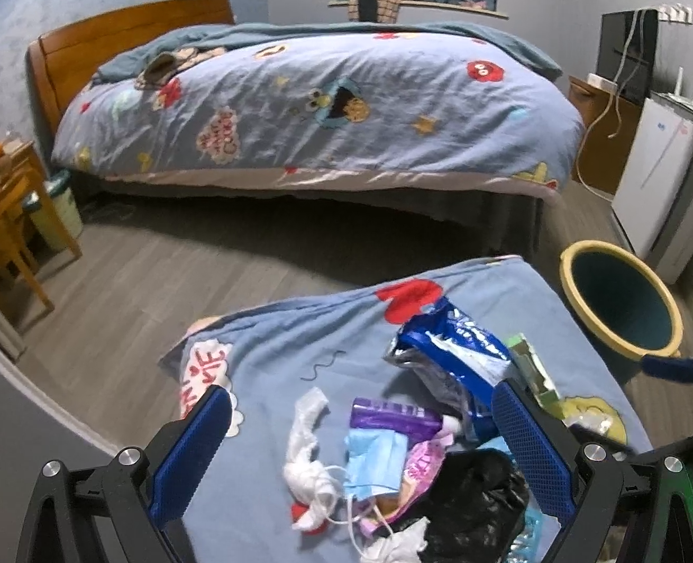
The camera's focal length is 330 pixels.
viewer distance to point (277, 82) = 65.2 centimeters
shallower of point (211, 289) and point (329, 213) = point (211, 289)
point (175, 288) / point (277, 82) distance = 58.3 centimeters
